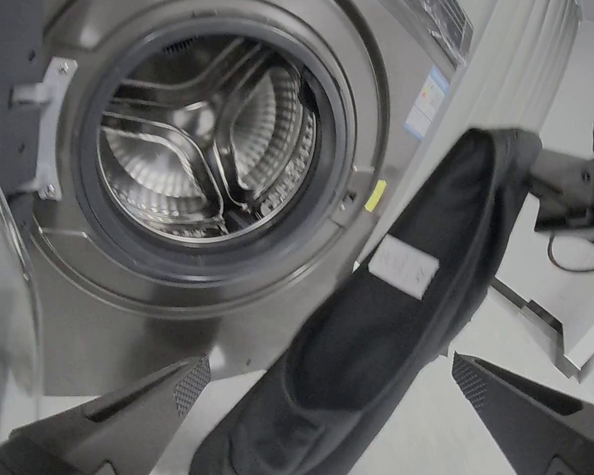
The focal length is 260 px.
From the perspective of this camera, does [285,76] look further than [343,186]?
Yes

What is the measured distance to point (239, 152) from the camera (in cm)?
59.3

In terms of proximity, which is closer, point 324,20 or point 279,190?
point 324,20

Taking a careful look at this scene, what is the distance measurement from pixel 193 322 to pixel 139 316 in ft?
0.275

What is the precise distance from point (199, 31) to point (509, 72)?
5.476ft

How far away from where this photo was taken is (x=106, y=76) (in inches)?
7.05

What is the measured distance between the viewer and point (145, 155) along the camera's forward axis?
486 mm

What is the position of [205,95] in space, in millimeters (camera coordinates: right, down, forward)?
(-191, -285, 472)

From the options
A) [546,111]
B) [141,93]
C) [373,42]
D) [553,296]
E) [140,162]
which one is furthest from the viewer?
[553,296]

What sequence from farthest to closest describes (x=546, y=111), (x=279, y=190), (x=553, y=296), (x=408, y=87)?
(x=553, y=296) → (x=546, y=111) → (x=279, y=190) → (x=408, y=87)

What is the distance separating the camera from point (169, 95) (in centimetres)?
44.4

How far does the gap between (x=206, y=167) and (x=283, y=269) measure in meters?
0.310

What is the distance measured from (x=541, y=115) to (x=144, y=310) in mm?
2721

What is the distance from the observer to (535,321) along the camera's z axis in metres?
1.634

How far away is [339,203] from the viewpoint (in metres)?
0.407

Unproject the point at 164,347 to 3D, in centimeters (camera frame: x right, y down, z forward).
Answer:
(-21.9, 17.9, 38.3)

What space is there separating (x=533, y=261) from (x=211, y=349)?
8.329 ft

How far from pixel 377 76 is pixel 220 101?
1.101 feet

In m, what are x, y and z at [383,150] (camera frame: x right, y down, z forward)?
(0.136, -0.139, 0.381)

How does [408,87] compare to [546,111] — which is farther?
[546,111]

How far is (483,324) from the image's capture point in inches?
49.67

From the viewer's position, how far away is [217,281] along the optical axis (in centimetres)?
37.0

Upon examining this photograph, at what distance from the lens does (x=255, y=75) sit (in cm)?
49.1
